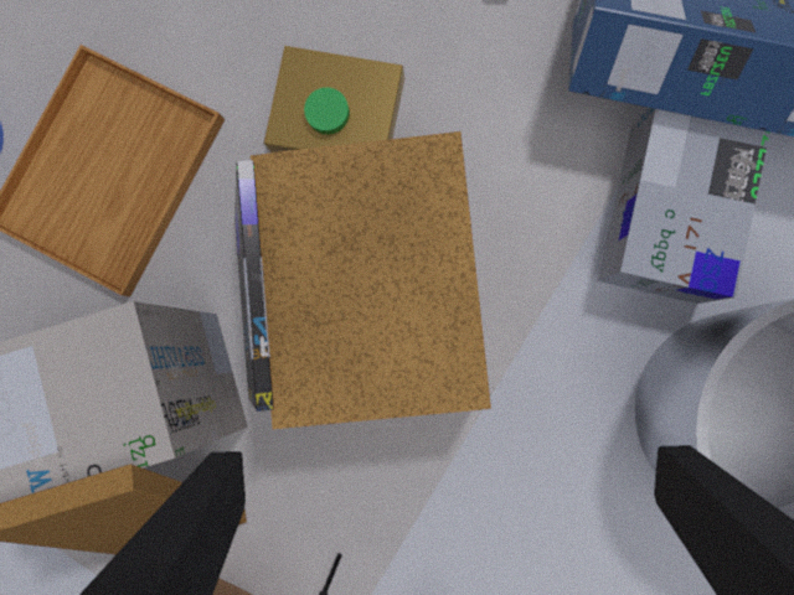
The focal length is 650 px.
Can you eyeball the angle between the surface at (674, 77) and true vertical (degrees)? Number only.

40

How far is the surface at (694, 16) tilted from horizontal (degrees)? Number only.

40

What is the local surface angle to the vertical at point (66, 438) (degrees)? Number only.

90

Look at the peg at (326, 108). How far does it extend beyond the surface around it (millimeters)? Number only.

7

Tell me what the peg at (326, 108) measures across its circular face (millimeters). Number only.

22

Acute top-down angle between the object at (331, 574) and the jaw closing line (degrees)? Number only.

67

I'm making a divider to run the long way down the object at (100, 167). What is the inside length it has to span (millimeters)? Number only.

104

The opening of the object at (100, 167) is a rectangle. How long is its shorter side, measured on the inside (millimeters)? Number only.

83

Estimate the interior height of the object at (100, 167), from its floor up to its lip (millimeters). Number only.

8

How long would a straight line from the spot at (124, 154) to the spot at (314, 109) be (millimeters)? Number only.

110

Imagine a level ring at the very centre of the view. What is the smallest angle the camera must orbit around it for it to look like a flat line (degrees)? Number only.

84

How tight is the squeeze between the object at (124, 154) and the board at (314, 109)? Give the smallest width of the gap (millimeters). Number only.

29

